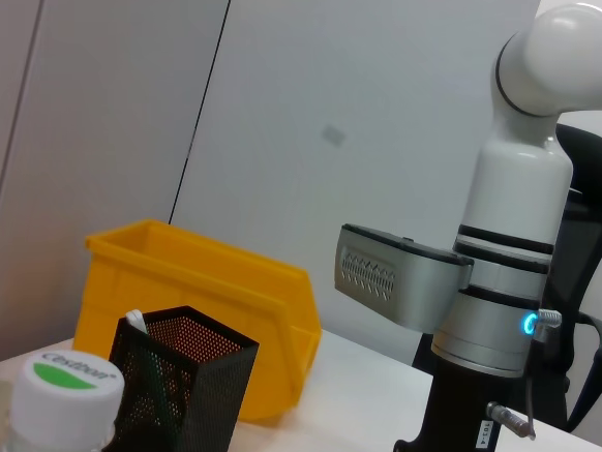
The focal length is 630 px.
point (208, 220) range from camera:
920 mm
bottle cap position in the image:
(66, 377)
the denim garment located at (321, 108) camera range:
No denim garment visible
